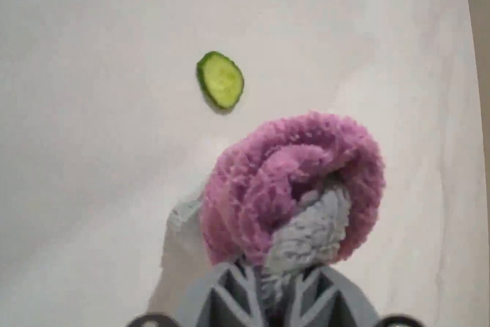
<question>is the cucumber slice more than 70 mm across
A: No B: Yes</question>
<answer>A</answer>
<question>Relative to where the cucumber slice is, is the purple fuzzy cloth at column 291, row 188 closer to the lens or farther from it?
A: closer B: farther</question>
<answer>A</answer>
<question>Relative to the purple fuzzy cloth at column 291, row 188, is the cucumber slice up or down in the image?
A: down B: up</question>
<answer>B</answer>
